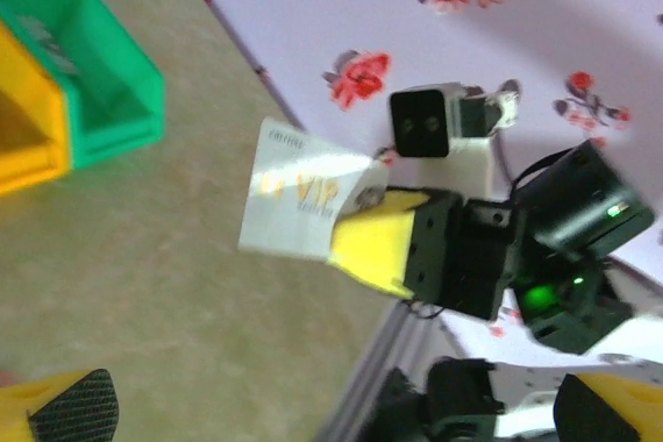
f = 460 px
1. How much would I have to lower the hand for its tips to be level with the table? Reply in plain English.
The drop is 28.8 cm.
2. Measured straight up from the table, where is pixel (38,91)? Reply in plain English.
It's 6.8 cm up.
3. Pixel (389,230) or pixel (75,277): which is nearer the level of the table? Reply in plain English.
It's pixel (75,277).
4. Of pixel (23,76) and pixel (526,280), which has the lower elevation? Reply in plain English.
It's pixel (23,76).
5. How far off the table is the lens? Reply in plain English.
The camera is at 34.8 cm.
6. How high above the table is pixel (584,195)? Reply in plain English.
Its height is 33.4 cm.
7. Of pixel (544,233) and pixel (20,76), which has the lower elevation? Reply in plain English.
It's pixel (20,76).
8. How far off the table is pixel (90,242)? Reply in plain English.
It's 0.0 cm up.
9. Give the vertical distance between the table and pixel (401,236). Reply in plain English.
It's 26.3 cm up.
